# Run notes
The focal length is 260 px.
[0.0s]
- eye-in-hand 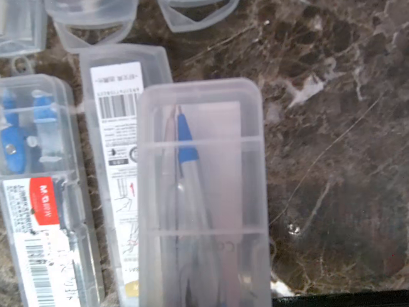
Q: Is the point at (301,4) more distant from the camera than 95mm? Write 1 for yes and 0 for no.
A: 1
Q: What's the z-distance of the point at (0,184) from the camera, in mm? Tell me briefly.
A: Maybe 135mm.
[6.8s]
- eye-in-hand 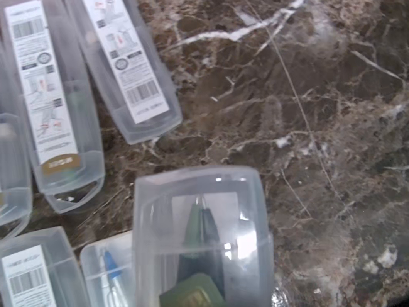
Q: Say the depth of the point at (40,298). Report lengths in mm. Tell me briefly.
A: 149mm, roughly.
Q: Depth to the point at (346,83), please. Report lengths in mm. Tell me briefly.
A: Around 210mm.
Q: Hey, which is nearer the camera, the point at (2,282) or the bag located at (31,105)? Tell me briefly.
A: The point at (2,282).
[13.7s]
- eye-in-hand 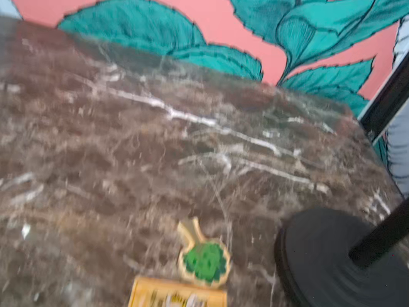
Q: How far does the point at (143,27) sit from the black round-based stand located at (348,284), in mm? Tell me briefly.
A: Estimated: 396mm.
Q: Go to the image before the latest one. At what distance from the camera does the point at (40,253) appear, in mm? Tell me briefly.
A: Around 155mm.
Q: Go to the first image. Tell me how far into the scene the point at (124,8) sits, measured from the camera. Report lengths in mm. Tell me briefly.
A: That's 125mm.
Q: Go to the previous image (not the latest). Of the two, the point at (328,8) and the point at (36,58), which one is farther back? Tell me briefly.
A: The point at (328,8), it's more distant.
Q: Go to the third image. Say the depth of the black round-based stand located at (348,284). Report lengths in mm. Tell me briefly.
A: The depth is 189mm.
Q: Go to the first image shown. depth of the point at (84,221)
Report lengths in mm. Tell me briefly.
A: It's roughly 140mm from the lens.
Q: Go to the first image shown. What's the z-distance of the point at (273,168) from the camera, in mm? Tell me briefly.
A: It's about 143mm away.
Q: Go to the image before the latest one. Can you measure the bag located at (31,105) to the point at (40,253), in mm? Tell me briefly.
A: My estimate is 89mm.
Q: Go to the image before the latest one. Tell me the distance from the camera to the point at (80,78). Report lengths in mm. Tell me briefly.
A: Roughly 184mm.
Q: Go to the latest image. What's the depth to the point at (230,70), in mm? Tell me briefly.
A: About 442mm.
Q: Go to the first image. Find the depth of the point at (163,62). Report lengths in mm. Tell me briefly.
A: I'd estimate 128mm.
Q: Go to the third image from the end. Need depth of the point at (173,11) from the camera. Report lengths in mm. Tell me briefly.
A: That's 128mm.
